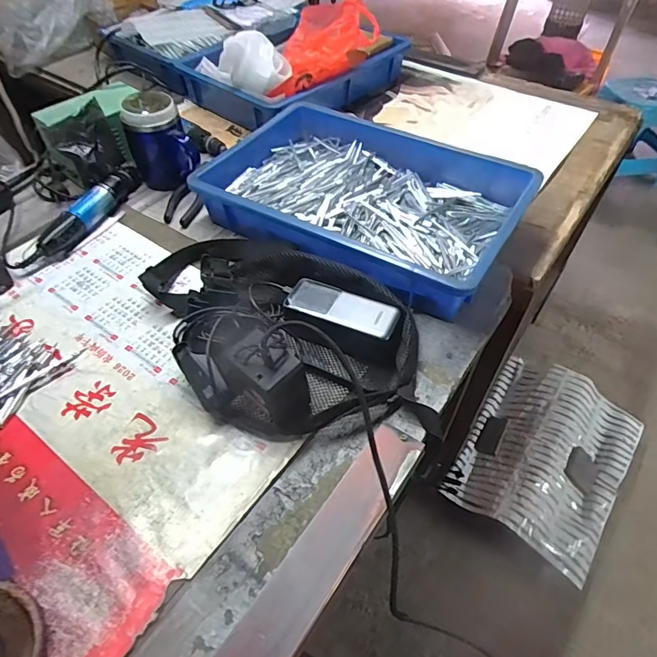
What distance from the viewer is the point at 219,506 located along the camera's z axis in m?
0.43

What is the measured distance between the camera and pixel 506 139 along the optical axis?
2.882 ft

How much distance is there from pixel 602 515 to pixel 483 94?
2.986ft

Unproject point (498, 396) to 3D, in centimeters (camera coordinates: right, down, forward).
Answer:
(41.9, 16.8, 113.7)

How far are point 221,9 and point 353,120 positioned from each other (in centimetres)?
44.5

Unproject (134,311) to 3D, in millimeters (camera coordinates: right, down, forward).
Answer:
(-246, -22, 586)

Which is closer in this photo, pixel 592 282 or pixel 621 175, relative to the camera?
pixel 592 282

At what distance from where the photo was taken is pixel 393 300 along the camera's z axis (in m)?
0.53

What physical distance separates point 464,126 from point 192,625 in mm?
907

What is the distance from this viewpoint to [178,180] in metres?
0.76

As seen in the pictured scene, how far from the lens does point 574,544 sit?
0.92 meters

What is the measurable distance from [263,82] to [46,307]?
485 millimetres

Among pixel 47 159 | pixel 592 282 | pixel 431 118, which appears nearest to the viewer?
pixel 47 159

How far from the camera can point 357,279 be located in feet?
1.82

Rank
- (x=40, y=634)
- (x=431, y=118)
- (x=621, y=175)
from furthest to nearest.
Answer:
(x=621, y=175) > (x=431, y=118) > (x=40, y=634)

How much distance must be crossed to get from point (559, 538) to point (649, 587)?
206 millimetres

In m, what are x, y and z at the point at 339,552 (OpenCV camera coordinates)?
(0.009, 0.194, 0.400)

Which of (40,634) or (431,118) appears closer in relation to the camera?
(40,634)

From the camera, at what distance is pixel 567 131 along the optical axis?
2.878 ft

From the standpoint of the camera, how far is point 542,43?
4.553ft

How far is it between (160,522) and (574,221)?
0.70 metres

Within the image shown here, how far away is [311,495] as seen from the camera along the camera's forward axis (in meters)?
0.44

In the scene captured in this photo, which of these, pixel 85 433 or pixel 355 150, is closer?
pixel 85 433
